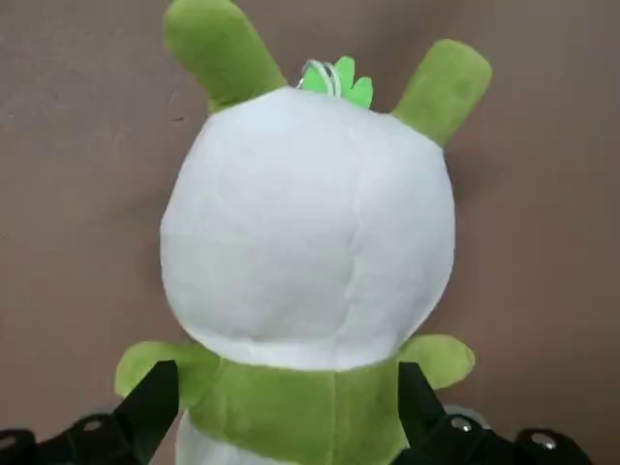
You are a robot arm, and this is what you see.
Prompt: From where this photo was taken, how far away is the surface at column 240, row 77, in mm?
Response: 123 millimetres.

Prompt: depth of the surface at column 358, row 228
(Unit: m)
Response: 0.125 metres.

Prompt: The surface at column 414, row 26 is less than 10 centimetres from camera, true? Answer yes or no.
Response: No.

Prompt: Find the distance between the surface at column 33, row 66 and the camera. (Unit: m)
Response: 0.204 metres.

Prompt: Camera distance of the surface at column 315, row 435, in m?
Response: 0.136 metres.

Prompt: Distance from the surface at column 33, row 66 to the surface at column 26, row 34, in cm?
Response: 1.7 centimetres.

